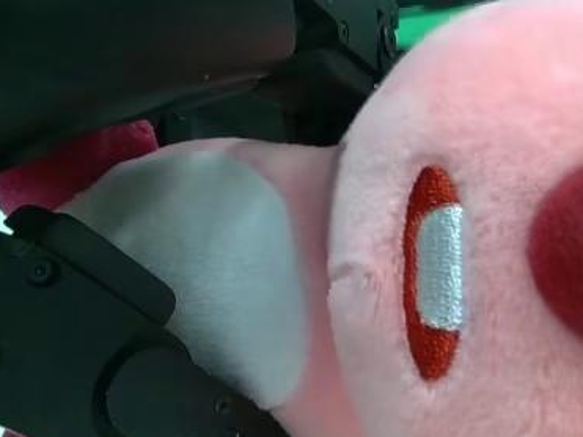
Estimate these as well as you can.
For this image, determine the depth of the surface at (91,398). About 88 millimetres
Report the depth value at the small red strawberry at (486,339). No small red strawberry in this image
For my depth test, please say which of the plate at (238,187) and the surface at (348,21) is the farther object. Can't see any plate
